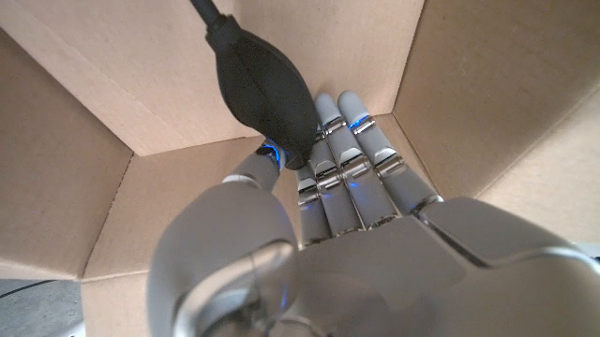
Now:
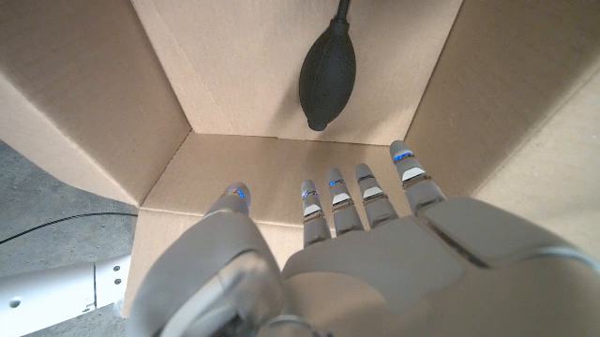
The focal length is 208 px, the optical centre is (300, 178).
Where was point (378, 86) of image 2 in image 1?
[356, 44]
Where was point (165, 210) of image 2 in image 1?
[117, 273]
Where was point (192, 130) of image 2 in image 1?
[135, 154]
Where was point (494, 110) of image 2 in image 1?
[539, 40]
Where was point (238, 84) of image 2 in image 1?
[174, 82]
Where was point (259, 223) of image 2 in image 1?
hidden
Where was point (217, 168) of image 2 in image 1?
[177, 196]
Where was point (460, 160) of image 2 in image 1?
[486, 119]
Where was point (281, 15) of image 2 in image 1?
out of view
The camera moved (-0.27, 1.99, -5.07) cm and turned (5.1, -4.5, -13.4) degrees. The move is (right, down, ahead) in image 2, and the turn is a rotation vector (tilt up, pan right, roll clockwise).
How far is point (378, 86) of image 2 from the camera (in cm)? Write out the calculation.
Same point in image 1: (356, 44)
Lens distortion: small, but non-square pixels can throw off triangulation
Estimated depth ~ 23.3 cm
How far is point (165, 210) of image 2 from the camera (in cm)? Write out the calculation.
Same point in image 1: (117, 273)
Lens distortion: small, but non-square pixels can throw off triangulation
Estimated depth ~ 22.6 cm
